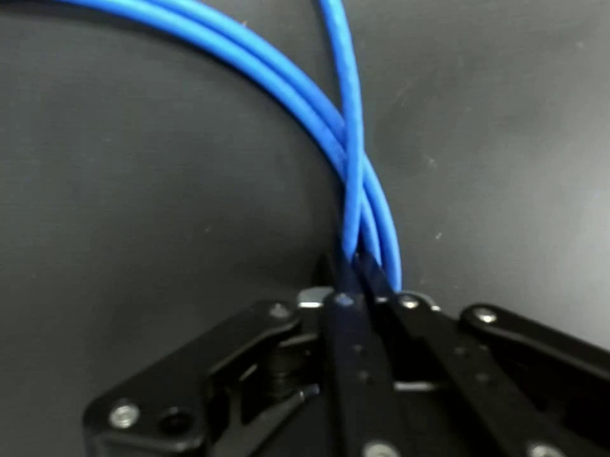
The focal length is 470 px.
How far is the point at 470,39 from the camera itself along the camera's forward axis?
0.164 metres

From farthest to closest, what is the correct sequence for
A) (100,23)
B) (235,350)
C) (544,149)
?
(544,149)
(100,23)
(235,350)

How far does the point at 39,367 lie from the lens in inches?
6.38

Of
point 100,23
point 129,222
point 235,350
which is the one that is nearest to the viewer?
point 235,350

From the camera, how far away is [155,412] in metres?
0.083

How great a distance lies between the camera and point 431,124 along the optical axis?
17.1 cm

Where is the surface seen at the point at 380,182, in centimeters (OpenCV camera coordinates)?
(2.7, -1.7, 17.3)

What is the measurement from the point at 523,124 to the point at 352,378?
0.134m

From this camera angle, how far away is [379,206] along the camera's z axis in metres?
0.166

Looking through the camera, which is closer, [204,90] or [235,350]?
[235,350]

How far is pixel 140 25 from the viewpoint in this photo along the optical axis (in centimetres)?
13.5

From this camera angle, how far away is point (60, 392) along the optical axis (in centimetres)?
16.7

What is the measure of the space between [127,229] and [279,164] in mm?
56

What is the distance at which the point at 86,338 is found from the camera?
0.535 ft

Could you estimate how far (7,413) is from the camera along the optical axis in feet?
0.541

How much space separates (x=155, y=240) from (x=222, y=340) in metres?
0.065

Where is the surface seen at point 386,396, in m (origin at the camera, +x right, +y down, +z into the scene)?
(0.014, 0.030, 0.085)

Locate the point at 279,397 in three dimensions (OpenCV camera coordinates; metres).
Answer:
(-0.007, 0.044, 0.122)

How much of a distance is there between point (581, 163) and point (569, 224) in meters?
0.026

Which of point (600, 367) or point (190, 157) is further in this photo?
point (190, 157)

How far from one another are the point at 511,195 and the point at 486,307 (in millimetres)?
78

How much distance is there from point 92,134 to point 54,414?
0.356 feet

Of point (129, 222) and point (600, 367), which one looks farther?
point (129, 222)
